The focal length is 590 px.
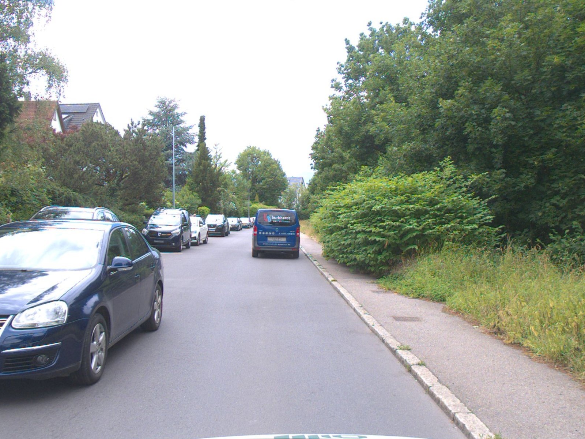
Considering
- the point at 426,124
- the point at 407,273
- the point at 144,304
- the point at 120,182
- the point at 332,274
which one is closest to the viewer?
the point at 144,304

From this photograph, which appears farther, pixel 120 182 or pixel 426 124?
pixel 120 182

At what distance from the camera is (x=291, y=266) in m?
19.7

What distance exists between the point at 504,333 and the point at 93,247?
5.76 metres

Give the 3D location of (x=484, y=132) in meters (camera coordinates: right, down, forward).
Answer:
(5.47, -2.36, 16.82)

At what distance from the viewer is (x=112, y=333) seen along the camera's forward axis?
5.86 metres

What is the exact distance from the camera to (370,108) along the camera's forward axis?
28.5 m

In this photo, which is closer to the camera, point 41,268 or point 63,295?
point 63,295

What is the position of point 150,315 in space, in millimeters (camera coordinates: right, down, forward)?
(-1766, 1141, 7337)

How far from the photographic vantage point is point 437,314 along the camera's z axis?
9.34 meters

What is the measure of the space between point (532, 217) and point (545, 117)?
8.85 feet

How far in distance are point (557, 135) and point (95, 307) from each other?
542 inches

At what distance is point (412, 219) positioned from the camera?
13.7 m

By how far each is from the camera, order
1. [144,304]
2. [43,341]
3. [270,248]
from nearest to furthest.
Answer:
[43,341] < [144,304] < [270,248]

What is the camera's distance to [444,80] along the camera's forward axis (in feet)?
60.3

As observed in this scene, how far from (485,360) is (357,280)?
825cm

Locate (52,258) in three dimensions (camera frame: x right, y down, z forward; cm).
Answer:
(-306, 48, 751)

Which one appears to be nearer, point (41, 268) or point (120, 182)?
point (41, 268)

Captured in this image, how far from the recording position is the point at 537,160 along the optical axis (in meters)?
16.2

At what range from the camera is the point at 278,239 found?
22.4m

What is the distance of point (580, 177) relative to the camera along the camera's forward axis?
15.4m

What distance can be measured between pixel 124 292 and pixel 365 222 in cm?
955

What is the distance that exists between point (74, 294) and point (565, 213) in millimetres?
13799
